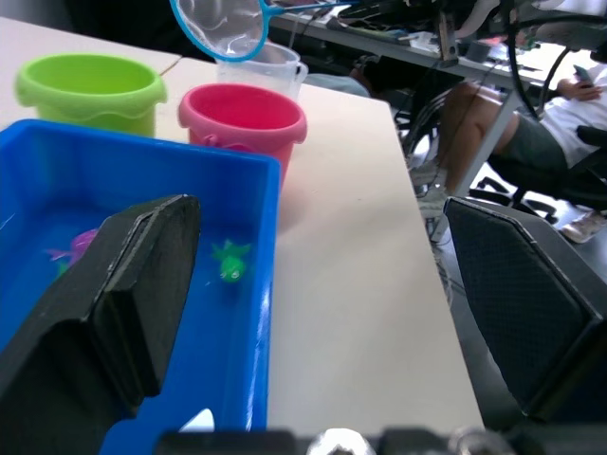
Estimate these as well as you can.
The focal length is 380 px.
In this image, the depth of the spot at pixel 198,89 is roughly 13.2 inches.
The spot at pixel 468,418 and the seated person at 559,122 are 53.6 inches apart.
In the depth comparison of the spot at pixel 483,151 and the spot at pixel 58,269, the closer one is the spot at pixel 58,269.
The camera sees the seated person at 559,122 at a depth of 49.4 inches.
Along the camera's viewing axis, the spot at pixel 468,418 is 9.6 inches out.
